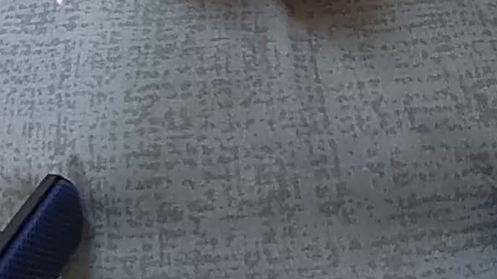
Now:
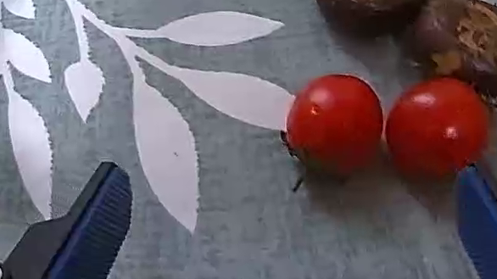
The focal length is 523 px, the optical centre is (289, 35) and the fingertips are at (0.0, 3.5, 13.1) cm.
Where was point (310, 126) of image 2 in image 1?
out of view
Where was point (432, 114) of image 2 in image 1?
out of view
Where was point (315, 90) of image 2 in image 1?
out of view
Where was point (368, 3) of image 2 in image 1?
out of view
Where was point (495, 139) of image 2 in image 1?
out of view
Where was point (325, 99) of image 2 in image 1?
out of view
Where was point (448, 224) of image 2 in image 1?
[302, 18]
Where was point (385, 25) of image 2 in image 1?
out of view
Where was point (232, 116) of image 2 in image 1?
out of view
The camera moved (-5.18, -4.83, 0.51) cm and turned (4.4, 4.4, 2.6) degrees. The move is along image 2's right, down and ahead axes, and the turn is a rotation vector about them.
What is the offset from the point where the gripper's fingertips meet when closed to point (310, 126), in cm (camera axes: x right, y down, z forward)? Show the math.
In image 1: out of view, so can't triangulate
Estimated depth ≈ 13.5 cm
Right of the camera = (x − centre x) × depth / focal length = (310 − 289) × 13.5 / 523 = 0.5 cm
Down from the camera = (y − centre y) × depth / focal length = (126 − 35) × 13.5 / 523 = 2.3 cm
Offset = (right, down, depth) − fingertips = (0.5, 2.3, 13.5) − (0.0, 3.5, 13.1) = (0.5, -1.2, 0.4) cm
Between the fingers? maybe
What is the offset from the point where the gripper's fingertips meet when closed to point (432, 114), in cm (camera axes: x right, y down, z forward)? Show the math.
In image 1: out of view, so can't triangulate
Estimated depth ≈ 13.6 cm
Right of the camera ≈ 3.9 cm
Down from the camera ≈ 2.1 cm
Offset = (right, down, depth) − fingertips = (3.9, 2.1, 13.6) − (0.0, 3.5, 13.1) = (3.9, -1.4, 0.5) cm
Between the fingers? maybe
